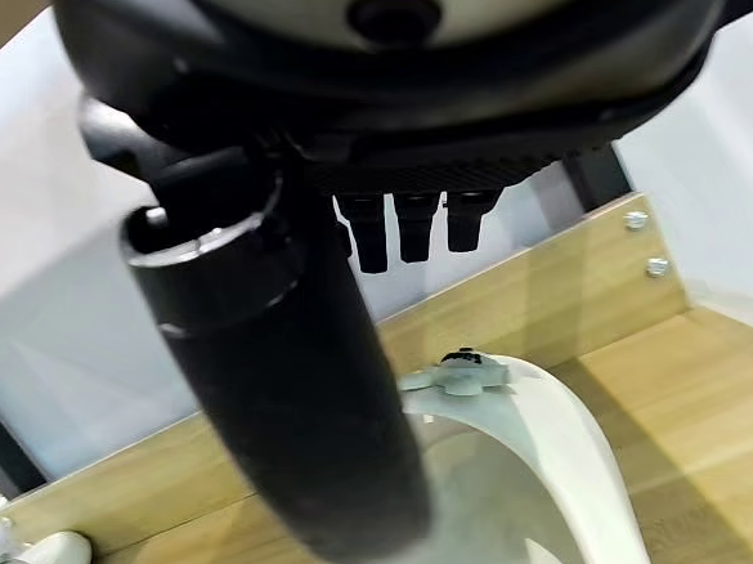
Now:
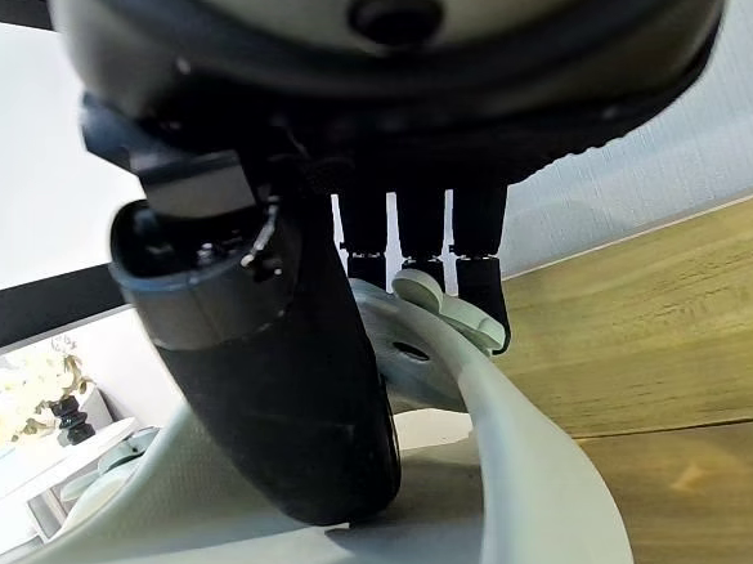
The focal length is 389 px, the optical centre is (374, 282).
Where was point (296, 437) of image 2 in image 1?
on the gripper
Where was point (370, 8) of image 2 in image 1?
on the gripper
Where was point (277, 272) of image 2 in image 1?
on the gripper
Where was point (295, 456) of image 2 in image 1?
on the gripper
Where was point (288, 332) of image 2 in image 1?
on the gripper
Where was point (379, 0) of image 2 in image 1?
on the gripper
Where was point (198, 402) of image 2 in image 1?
on the gripper
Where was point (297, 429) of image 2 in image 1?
on the gripper
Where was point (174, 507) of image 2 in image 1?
out of view
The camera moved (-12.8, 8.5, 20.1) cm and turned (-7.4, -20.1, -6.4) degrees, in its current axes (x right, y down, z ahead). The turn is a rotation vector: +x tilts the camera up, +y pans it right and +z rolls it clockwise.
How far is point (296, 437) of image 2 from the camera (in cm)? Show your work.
In image 1: it moves with the camera, so can't triangulate
Depth by eye ≈ 7.0 cm
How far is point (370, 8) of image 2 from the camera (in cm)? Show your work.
In image 1: it moves with the camera, so can't triangulate
Depth by eye ≈ 4.2 cm
